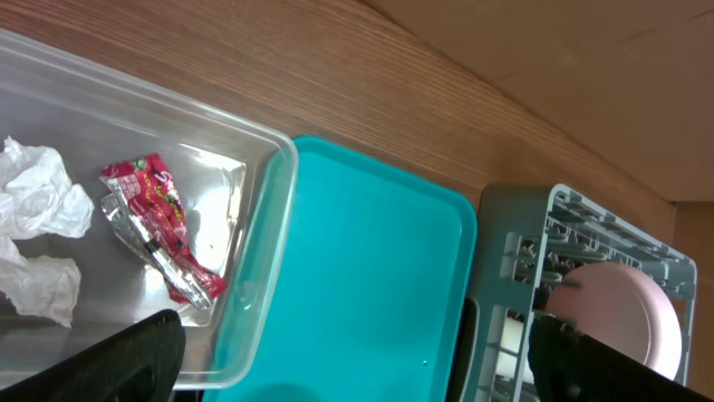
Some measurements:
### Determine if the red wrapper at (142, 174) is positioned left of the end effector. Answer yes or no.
yes

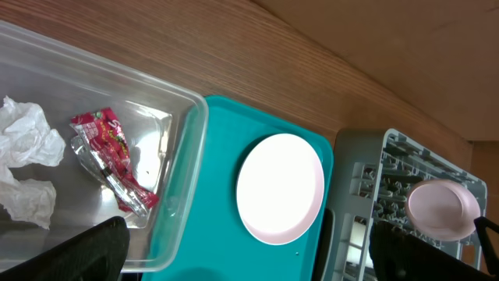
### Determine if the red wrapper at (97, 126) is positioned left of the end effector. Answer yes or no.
yes

